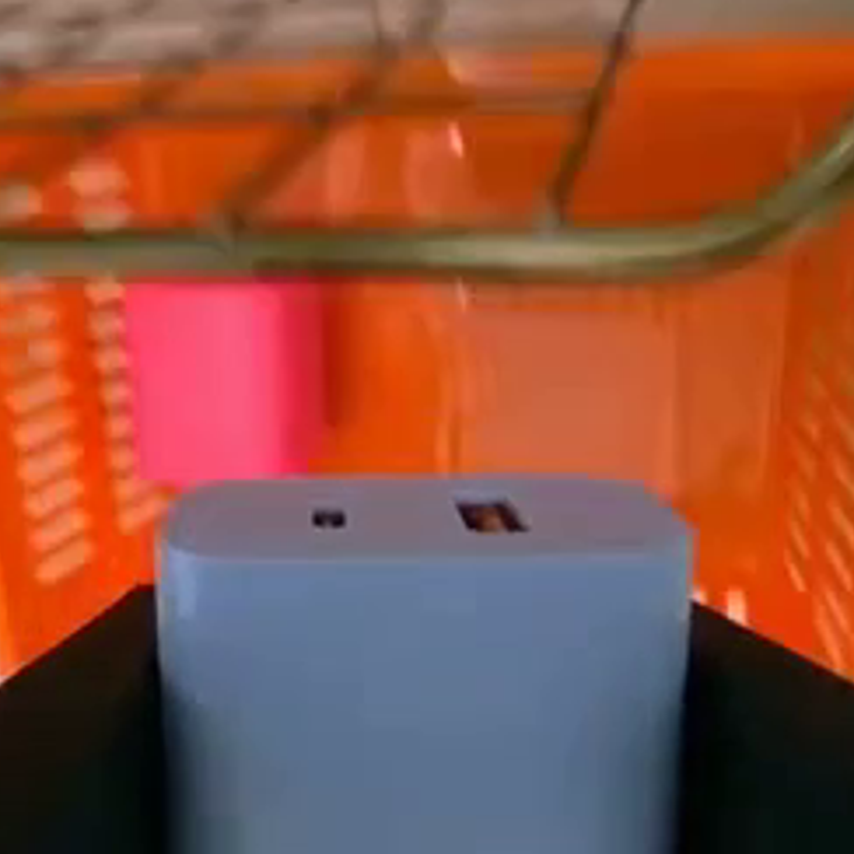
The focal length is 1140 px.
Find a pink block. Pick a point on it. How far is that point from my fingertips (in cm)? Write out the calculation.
Where the fingertips would meet: pixel (420, 648), depth ~ 11.0 cm
Pink block: pixel (204, 383), depth ~ 20.7 cm
Forward = object depth - fingertip depth = 20.7 - 11.0 = 9.7 cm
Right of the fingertips ~ -3.0 cm
Down from the fingertips ~ -3.1 cm
Total distance = sqrt(forward**2 + right**2 + down**2) = sqrt(9.7**2 + (-3.0)**2 + (-3.1)**2) = 10.6 cm
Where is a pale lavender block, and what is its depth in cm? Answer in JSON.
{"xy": [421, 736], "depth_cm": 8.2}
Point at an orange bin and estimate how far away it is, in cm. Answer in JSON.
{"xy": [782, 365], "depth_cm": 20.6}
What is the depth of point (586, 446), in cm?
22.2
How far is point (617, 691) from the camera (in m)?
0.083
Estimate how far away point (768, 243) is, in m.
0.084
